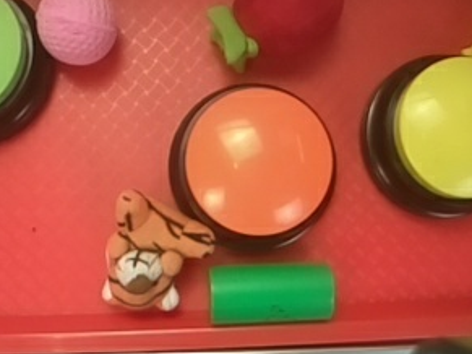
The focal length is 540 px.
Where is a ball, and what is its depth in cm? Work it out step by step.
Pixel: (77, 28)
Endpoints: (38, 23), (115, 23)
Span in pixels = 115 - 38 = 77 px
True span ≈ 3.7 cm
Depth = focal length * true span / span in pixels = 540 * 3.7 / 77 = 25.9 cm
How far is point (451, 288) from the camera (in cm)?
28.7
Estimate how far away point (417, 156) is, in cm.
25.6
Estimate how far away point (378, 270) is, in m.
0.286
